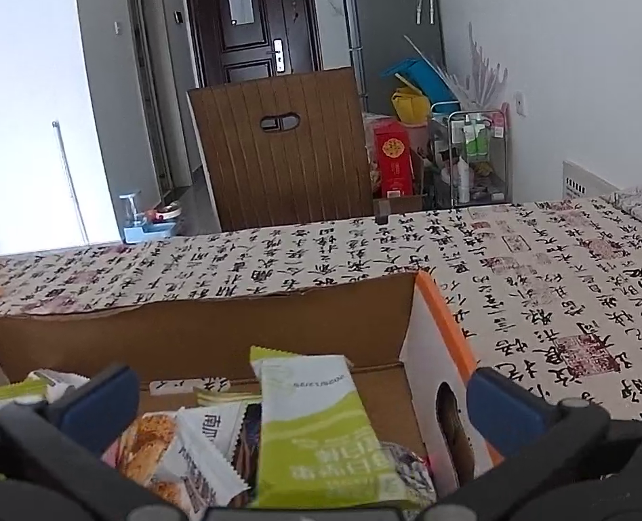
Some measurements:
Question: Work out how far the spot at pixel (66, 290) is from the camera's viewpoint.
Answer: It's roughly 51.4 centimeters from the lens.

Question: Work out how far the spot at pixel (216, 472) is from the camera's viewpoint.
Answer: It's roughly 17.6 centimeters from the lens.

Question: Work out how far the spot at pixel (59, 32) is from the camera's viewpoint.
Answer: It's roughly 223.2 centimeters from the lens.

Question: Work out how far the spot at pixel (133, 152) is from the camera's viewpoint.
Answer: It's roughly 299.9 centimeters from the lens.

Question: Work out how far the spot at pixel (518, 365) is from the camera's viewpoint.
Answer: It's roughly 31.3 centimeters from the lens.

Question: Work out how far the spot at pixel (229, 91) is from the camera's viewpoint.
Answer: It's roughly 107.7 centimeters from the lens.

